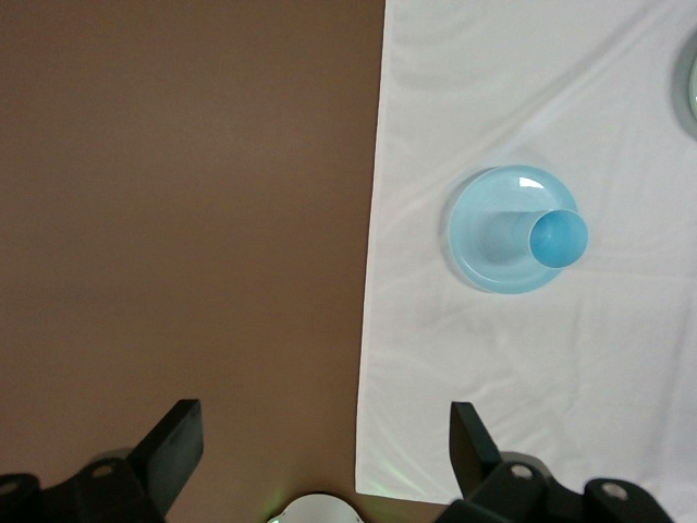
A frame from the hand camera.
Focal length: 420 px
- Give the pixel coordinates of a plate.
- <485, 234>
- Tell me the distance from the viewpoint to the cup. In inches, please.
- 21.5 in.
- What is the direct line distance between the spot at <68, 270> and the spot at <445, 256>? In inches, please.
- 22.9 in.
